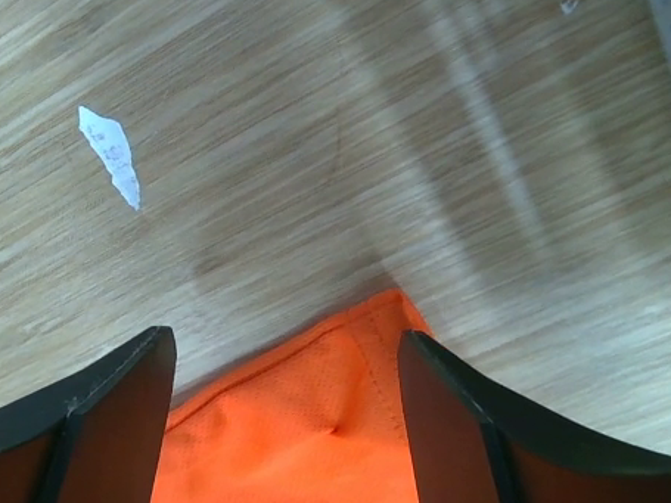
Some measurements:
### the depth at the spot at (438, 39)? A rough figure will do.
140 mm

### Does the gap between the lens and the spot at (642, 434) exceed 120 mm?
yes

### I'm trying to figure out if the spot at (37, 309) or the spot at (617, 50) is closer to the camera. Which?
the spot at (617, 50)

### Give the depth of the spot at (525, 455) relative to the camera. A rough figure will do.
71 mm

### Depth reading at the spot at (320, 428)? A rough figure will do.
174 mm

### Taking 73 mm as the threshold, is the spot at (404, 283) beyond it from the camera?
yes

